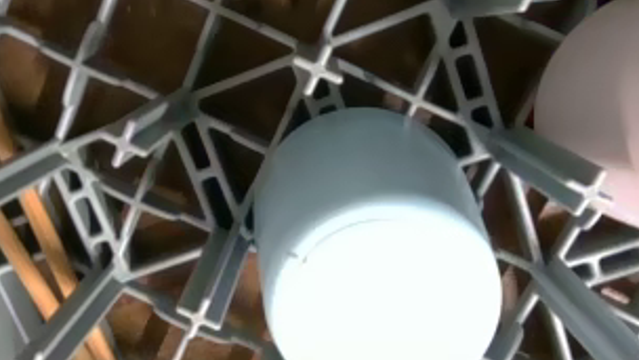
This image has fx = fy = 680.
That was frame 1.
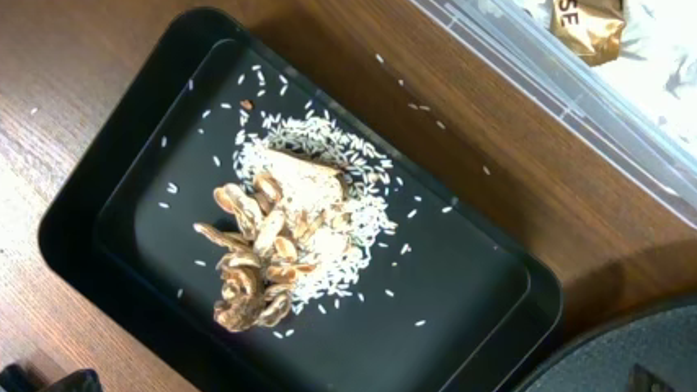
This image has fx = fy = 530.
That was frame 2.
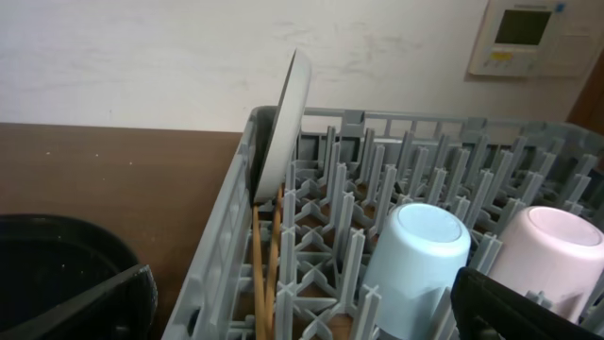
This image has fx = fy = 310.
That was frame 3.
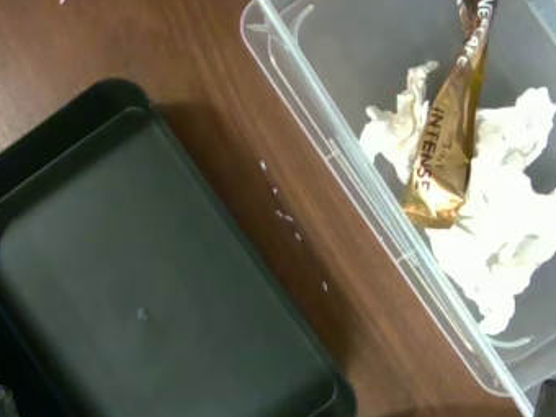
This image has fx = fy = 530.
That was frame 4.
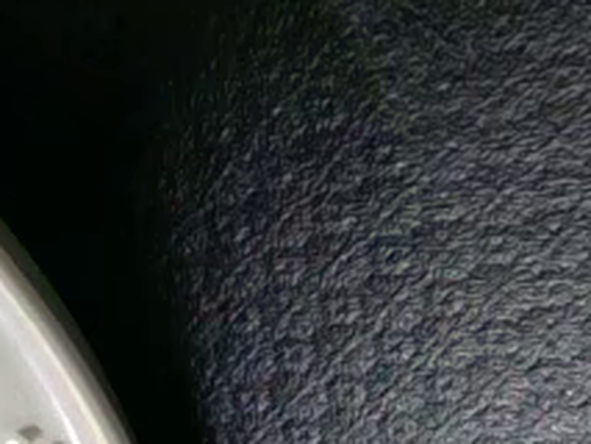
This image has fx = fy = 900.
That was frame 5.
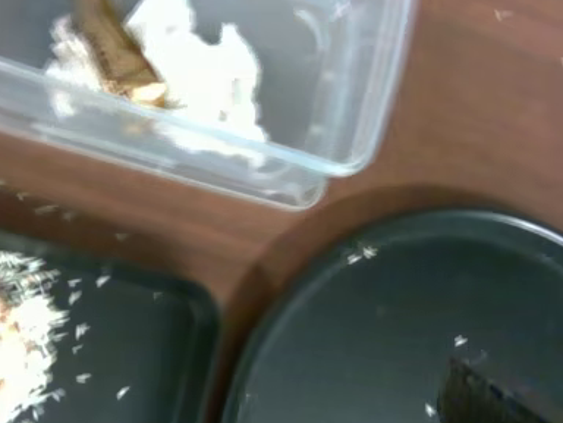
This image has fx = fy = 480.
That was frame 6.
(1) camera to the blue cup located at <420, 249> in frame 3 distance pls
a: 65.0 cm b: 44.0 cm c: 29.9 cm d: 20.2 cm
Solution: d: 20.2 cm
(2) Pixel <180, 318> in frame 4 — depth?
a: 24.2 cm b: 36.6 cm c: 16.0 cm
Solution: b: 36.6 cm
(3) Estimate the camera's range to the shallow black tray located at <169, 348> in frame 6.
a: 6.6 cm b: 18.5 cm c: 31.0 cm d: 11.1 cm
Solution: c: 31.0 cm
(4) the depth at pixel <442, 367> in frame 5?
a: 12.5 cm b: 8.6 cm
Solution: b: 8.6 cm
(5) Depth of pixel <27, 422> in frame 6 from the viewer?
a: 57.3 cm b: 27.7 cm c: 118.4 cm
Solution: b: 27.7 cm
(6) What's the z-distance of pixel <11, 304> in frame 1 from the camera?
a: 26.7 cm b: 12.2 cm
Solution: a: 26.7 cm
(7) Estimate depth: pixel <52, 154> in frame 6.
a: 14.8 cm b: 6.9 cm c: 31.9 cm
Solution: c: 31.9 cm
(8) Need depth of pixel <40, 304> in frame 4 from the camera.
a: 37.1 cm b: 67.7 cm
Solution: a: 37.1 cm
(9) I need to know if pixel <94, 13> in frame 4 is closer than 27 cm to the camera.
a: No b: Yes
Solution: a: No
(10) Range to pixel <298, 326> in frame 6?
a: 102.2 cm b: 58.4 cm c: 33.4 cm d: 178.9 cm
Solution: c: 33.4 cm
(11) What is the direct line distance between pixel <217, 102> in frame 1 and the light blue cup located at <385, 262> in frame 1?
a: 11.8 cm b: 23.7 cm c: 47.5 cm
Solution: a: 11.8 cm
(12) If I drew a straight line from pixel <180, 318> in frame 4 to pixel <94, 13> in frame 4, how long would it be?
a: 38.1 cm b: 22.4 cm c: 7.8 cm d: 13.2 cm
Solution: b: 22.4 cm
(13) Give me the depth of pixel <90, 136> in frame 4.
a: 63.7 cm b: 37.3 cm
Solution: b: 37.3 cm
